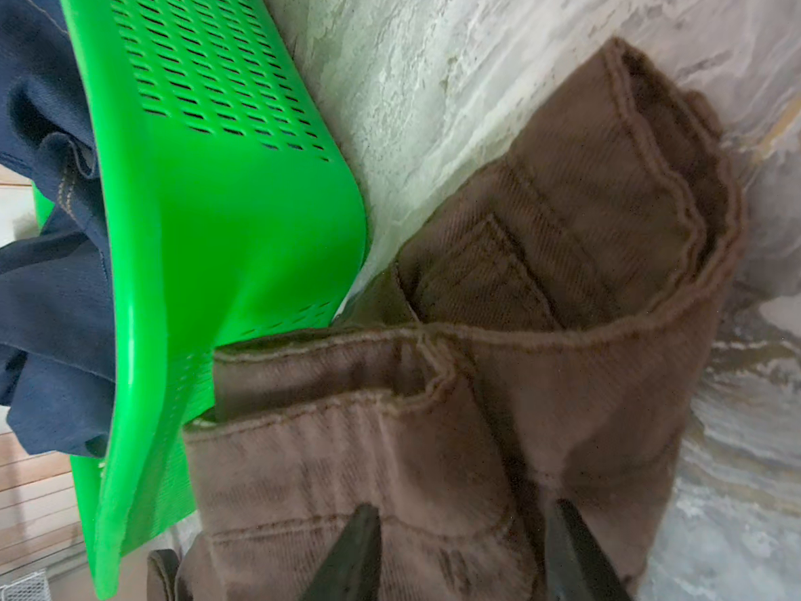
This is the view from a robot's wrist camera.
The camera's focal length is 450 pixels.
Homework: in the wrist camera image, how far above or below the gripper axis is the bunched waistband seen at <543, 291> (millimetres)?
up: 26 mm
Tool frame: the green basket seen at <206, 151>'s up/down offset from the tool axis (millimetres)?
up: 54 mm
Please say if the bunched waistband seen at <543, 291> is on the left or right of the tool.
right
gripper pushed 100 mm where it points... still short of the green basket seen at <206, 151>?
no
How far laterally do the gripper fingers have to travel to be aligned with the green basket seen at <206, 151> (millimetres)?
left: 77 mm
